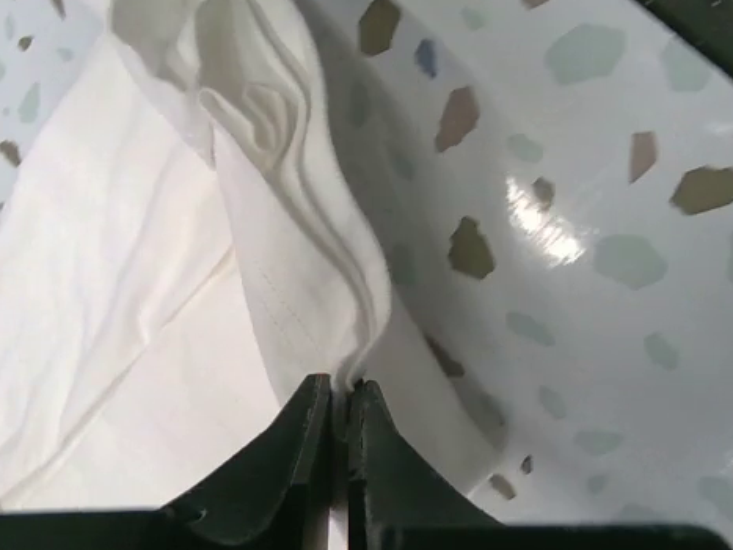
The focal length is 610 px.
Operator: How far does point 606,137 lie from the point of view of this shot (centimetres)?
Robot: 16.7 centimetres.
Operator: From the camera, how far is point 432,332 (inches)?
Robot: 8.0 inches.
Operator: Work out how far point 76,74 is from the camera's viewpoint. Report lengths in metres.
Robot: 0.272 metres.
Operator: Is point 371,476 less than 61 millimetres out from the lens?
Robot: No.
